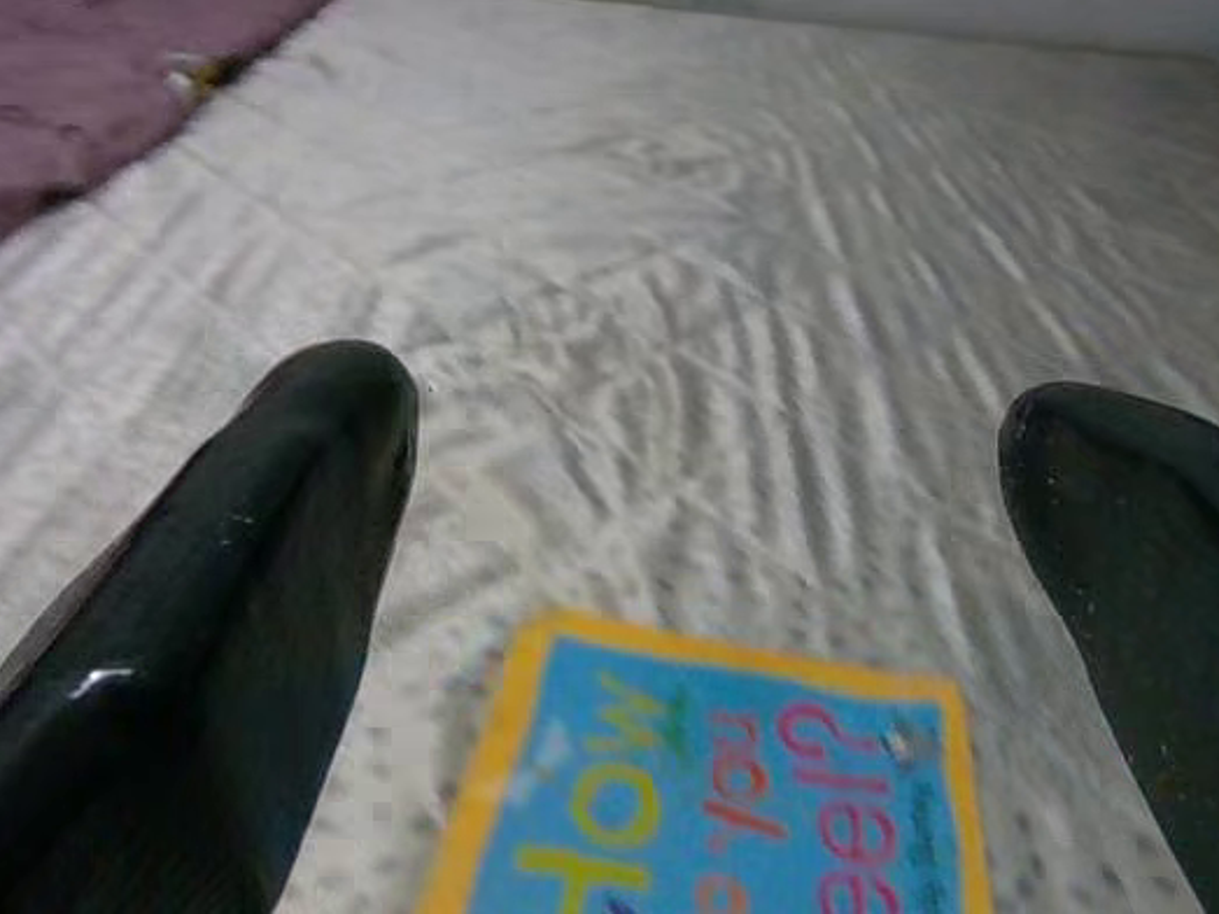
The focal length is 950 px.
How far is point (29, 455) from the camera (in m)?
0.464
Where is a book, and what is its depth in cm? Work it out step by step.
Position in the image: (721, 812)
Edges: (469, 763), (970, 763)
Apparent size = 970 - 469 = 501 px
Physical size ≈ 18.8 cm
Distance = focal length × physical size / apparent size = 950 × 18.8 / 501 = 35.6 cm
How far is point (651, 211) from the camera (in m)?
0.755
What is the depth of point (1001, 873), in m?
0.336
